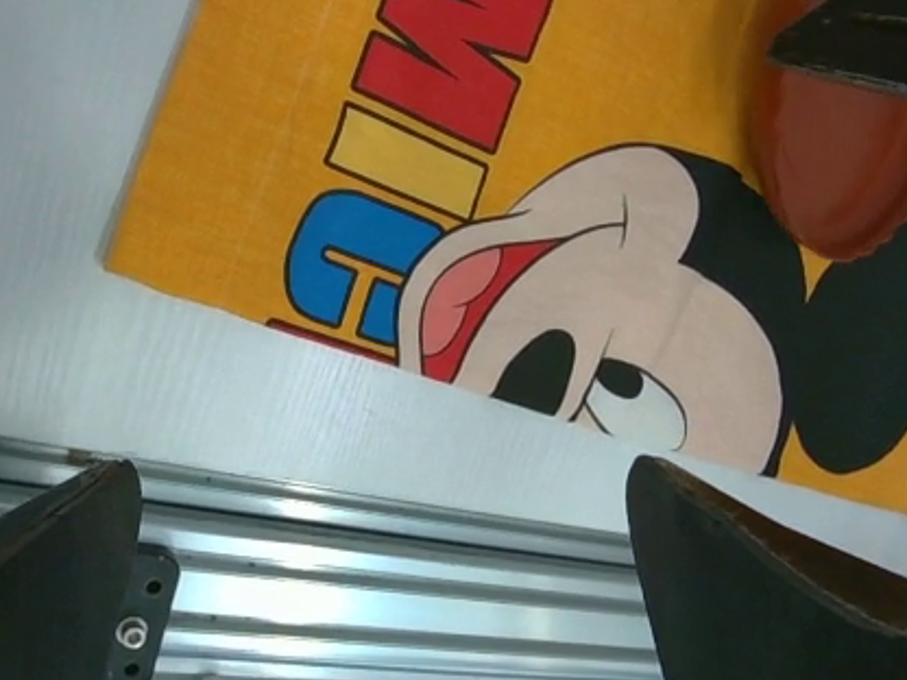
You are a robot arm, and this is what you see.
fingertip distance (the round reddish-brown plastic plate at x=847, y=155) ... 41.1 centimeters.
